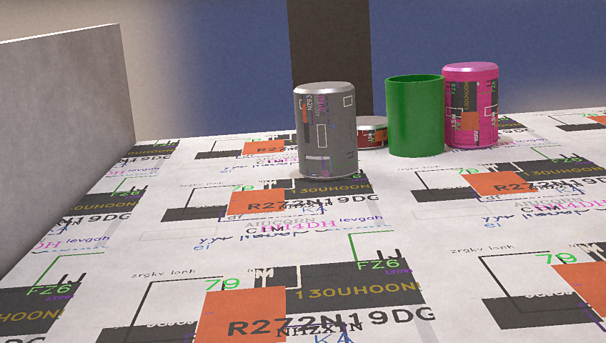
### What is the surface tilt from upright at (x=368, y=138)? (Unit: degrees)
0 deg

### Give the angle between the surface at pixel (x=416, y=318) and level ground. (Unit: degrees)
0 deg

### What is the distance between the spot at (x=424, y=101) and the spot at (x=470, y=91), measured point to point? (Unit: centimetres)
6.8 cm

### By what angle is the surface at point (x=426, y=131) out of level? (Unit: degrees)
89 deg

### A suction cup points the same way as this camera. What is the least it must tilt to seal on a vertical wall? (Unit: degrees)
15 deg

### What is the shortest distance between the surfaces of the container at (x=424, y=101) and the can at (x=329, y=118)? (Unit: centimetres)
7.3 cm

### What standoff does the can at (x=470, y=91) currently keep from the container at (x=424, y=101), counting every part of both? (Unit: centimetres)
0.4 cm

